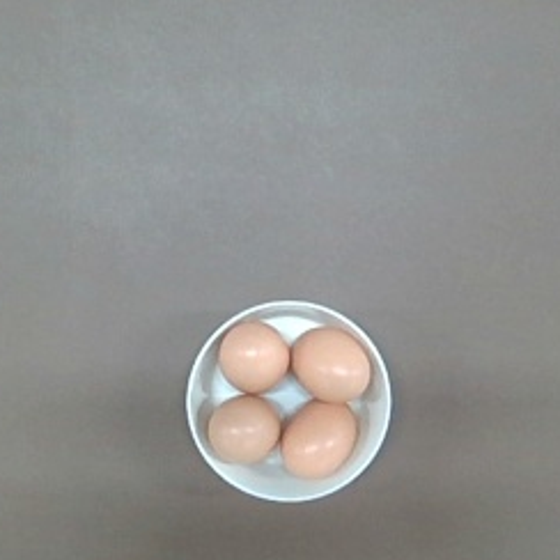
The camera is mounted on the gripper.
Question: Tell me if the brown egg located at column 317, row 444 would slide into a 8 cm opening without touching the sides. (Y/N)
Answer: Y.

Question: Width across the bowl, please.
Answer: Approximately 12.3 cm.

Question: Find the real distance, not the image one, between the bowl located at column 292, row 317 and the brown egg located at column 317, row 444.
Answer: Approximately 8.0 cm.

